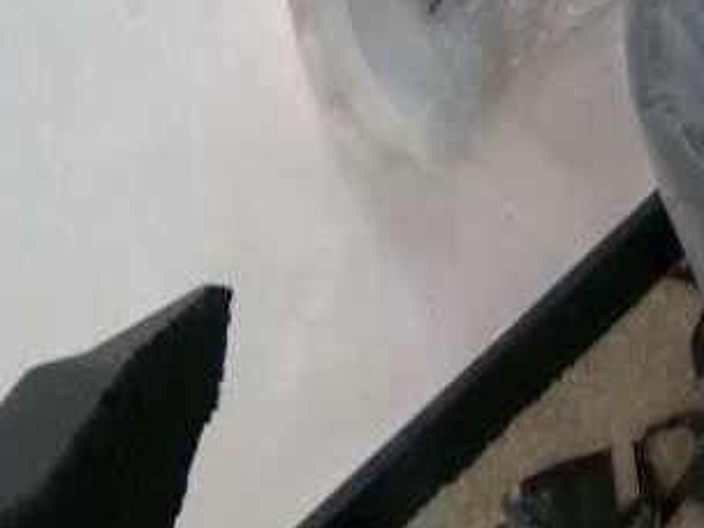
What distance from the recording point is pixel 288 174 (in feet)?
1.302

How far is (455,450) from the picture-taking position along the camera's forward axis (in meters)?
0.493

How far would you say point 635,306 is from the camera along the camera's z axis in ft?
1.684

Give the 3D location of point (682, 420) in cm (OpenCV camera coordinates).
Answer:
(20.9, 7.4, 45.0)

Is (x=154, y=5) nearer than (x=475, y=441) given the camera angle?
Yes

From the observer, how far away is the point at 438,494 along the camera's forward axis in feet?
1.635

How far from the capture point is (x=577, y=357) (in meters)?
0.508

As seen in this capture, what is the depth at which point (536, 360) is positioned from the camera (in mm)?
496

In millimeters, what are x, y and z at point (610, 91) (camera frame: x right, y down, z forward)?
(163, -81, 460)

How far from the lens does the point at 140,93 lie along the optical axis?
1.175 ft

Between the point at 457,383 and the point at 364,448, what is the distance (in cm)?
6.7

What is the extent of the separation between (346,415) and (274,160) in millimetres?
132

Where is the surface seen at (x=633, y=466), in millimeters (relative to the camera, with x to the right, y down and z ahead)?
(176, 95, 448)

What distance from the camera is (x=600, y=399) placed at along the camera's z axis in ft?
1.588

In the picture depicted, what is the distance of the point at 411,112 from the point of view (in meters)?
0.349

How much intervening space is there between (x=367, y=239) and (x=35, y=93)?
0.170 metres

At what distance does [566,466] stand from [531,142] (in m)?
0.157

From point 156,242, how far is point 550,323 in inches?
9.96

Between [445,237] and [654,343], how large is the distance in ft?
0.542
